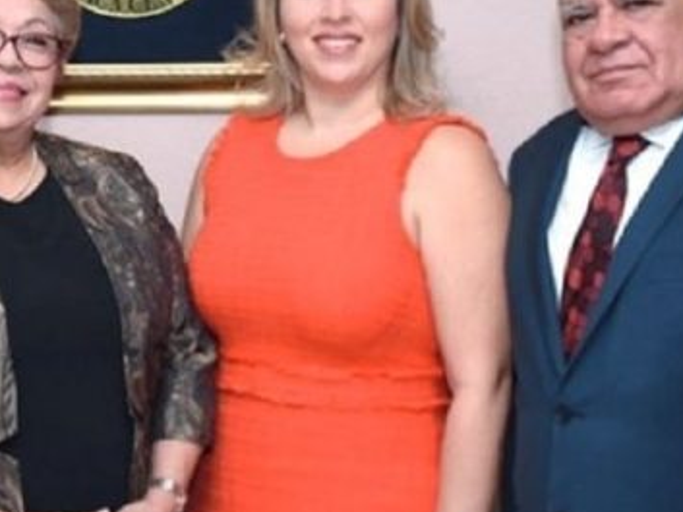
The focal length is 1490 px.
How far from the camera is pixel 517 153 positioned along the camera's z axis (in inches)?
90.0

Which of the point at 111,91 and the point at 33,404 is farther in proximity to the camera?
the point at 111,91

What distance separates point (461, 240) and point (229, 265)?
0.34 meters

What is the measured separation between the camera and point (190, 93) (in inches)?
108

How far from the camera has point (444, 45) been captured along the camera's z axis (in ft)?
9.09

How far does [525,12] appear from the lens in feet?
9.06

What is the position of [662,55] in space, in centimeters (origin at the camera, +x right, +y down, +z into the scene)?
(41, -26, 198)

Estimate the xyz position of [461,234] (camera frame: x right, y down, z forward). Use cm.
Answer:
(17, -3, 213)

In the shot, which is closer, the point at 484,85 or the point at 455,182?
the point at 455,182

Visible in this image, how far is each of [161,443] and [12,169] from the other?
17.8 inches

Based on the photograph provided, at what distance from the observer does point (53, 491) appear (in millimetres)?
2013

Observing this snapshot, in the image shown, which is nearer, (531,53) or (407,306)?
(407,306)

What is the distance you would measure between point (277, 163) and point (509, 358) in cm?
45

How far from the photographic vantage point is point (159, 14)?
8.93ft

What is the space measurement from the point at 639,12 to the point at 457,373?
1.81 feet

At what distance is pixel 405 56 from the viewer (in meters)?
2.25

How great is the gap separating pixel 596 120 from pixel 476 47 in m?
0.73

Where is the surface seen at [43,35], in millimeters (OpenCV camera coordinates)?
(-414, -308, 2048)

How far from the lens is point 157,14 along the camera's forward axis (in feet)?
8.93

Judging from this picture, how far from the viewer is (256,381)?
7.18 feet

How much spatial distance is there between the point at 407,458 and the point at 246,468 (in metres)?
0.23
